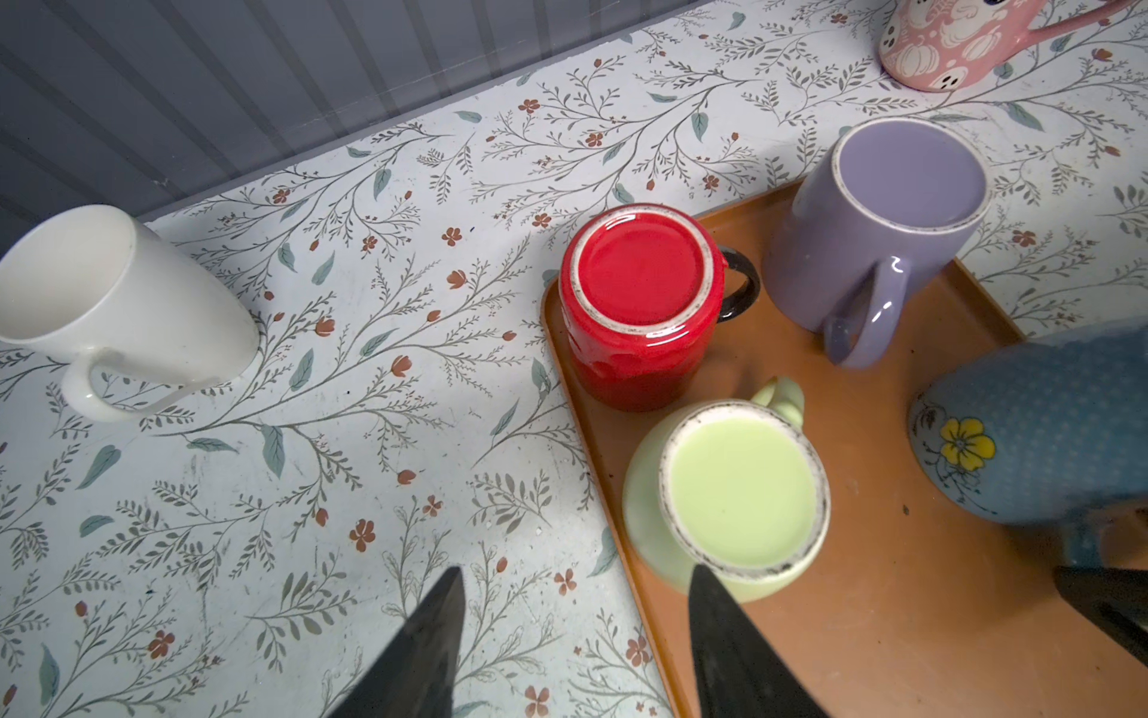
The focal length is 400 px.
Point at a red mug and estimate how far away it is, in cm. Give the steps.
Pixel: (640, 274)
Opposite edges: (559, 295), (719, 318)
Size in the image = √((719 - 559)² + (318 - 295)²) = 162 px
Real size ≈ 7.7 cm
Distance from the camera = focal length · real size / size in the image = 400 · 7.7 / 162 = 19.0 cm
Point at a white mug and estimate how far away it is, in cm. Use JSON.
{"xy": [112, 292], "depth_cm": 20.9}
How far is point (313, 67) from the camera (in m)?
0.36
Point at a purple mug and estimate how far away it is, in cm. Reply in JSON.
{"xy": [906, 174], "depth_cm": 20.3}
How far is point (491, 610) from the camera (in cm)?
22.9
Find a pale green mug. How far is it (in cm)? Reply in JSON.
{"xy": [739, 491], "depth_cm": 14.1}
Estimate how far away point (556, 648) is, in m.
0.22
